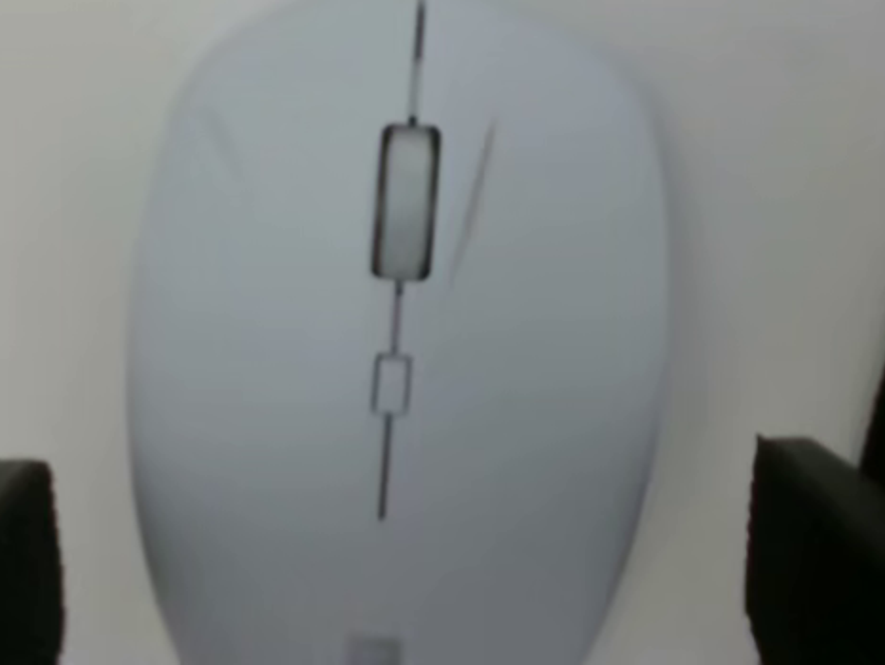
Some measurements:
Q: how far should the hand go to the side and up or down to be in front of the mouse at (397, 341)
Answer in mm. Roughly is fine. Reply in plain English.
A: Approximately 2 millimetres to the right and 7 millimetres up.
Q: Along the tool's pointing axis, how far past the tip is the mouse at (397, 341) (mm)? Roughly is fine. Reply in plain English.
A: About 21 millimetres, forward only.
